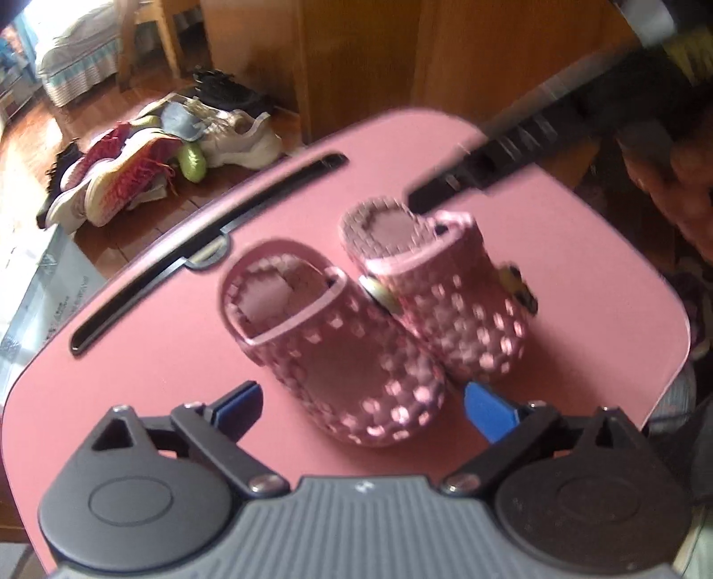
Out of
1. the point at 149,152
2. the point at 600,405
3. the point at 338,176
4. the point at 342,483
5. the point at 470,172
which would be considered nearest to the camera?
the point at 342,483

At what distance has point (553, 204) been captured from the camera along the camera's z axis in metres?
0.26

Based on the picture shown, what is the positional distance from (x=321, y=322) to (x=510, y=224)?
0.618 ft

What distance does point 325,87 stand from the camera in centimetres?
51.6

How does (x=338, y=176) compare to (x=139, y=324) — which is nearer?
(x=139, y=324)

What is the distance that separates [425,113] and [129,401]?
15.42 inches

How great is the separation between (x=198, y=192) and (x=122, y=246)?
0.676 ft

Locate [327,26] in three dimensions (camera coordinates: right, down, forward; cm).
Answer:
(-6.1, -45.8, 39.3)

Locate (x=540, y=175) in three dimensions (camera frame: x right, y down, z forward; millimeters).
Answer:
(177, -133, 282)

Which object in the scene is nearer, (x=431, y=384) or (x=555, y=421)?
(x=555, y=421)

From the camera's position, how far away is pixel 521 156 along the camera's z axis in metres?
0.09

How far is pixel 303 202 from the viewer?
0.25 meters

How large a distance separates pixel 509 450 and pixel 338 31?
580 millimetres

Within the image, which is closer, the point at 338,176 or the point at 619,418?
the point at 619,418

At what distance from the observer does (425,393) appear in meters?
0.15

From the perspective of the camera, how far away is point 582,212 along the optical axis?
10.28 inches

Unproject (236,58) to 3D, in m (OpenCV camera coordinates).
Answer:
(-0.370, -0.718, 0.706)

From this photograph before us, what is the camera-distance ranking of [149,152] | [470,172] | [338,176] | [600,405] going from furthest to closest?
[149,152] → [338,176] → [600,405] → [470,172]

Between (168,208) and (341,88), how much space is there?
43.6 centimetres

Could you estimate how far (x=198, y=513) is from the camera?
47mm

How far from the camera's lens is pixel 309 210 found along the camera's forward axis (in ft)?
0.82

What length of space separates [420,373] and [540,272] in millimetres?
144

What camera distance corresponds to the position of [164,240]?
236mm
